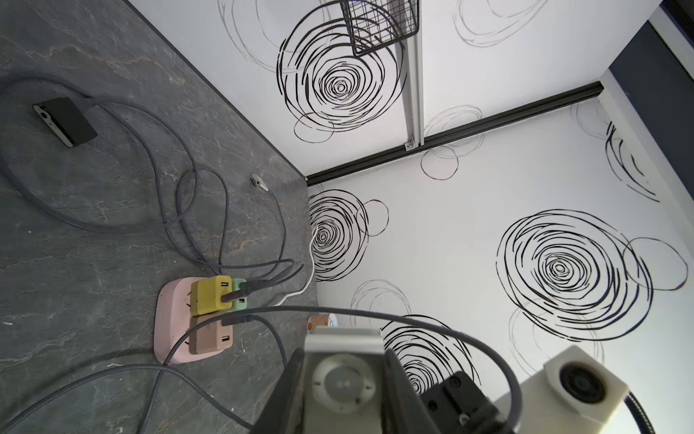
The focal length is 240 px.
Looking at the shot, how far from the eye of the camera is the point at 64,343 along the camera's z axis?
0.219 m

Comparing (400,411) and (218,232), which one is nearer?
(400,411)

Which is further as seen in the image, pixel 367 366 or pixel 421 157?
pixel 421 157

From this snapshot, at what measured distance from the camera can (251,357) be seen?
0.437 m

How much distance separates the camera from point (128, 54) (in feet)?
1.121

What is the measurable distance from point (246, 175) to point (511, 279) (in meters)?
0.734

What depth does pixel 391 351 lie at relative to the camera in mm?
90

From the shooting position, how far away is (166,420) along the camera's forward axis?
28.4cm

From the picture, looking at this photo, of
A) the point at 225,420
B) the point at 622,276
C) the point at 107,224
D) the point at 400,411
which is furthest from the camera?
the point at 622,276

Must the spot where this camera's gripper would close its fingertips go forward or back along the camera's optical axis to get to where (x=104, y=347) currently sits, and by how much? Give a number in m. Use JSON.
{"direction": "forward", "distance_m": 0.150}

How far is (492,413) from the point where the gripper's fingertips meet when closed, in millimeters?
73

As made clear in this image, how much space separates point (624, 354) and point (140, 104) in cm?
105.7

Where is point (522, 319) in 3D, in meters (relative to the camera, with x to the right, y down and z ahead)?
(0.468, 0.245, 0.634)

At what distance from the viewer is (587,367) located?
15.7 centimetres

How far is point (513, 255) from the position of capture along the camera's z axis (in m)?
0.681

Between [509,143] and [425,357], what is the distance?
2.182ft

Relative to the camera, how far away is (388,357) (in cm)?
8.6

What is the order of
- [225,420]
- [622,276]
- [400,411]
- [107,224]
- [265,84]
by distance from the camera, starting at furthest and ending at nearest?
[622,276] → [265,84] → [225,420] → [107,224] → [400,411]

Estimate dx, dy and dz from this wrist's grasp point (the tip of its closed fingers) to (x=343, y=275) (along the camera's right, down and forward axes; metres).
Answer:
(-0.003, 0.126, 0.718)

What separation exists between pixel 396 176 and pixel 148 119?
688 millimetres

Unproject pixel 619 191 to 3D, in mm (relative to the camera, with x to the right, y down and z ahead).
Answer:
(738, -71, 649)

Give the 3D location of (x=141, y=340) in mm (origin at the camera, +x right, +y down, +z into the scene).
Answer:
(-233, 130, 278)

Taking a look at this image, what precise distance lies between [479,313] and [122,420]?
2.402 feet

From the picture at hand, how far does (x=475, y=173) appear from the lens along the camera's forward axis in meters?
0.775

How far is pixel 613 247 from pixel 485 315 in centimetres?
35.5

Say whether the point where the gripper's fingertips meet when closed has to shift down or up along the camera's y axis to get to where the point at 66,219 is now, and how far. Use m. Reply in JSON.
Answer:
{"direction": "up", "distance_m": 0.051}

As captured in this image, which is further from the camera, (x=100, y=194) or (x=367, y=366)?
(x=100, y=194)
